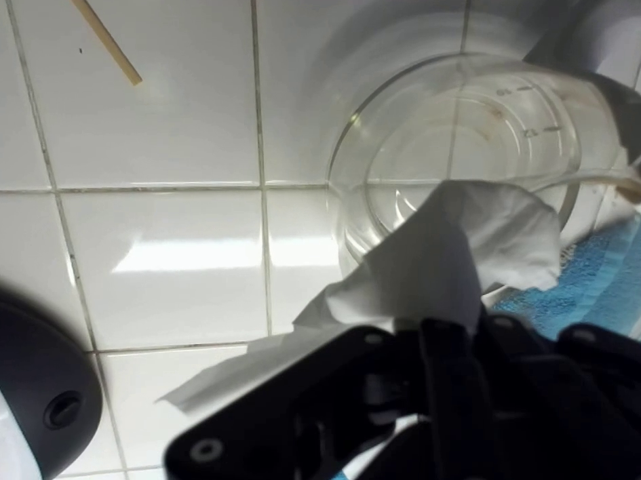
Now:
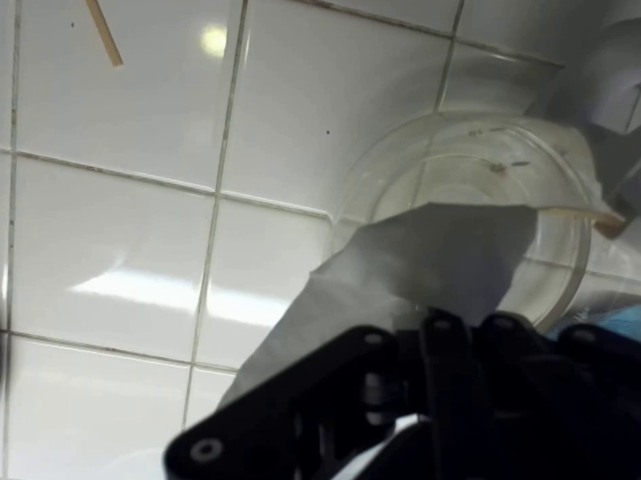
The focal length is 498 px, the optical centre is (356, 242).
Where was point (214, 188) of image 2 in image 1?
[258, 181]
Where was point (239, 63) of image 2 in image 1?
[258, 54]
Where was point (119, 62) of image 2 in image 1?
[138, 79]
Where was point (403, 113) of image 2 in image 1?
[429, 70]
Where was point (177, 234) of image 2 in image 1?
[232, 232]
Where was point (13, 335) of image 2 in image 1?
[101, 353]
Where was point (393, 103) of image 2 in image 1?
[418, 61]
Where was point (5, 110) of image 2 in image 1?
[36, 151]
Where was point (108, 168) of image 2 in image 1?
[151, 185]
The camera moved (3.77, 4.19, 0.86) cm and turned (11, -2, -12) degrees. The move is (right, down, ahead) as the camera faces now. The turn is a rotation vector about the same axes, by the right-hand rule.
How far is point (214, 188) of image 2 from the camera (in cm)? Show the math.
Same point in image 1: (258, 181)
Lens distortion: small
Without the rotation = (258, 181) rotated by (-11, 2, 12) degrees = (281, 259)
Parallax in y = 259 - 188 = 71 px
Pixels from centre = 259 - 242 = 17 px
Depth = (focal length × move down - pixels from centre × move ahead) / parallax = (498 × 4.19 - 17 × 0.86) / 71 = (2086.62 - 14.62) / 71 = 2072 / 71 = 29.2 cm
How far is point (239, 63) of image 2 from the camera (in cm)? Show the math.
Same point in image 1: (258, 54)
Lens distortion: small
Without the rotation = (258, 54) rotated by (-11, 2, 12) degrees = (310, 144)
Parallax in y = 144 - 63 = 81 px
Pixels from centre = 144 - 242 = -98 px
Depth = (focal length × move down - pixels from centre × move ahead) / parallax = (498 × 4.19 - (-98) × 0.86) / 81 = (2086.62 - (-84.28)) / 81 = 2170.9 / 81 = 26.8 cm
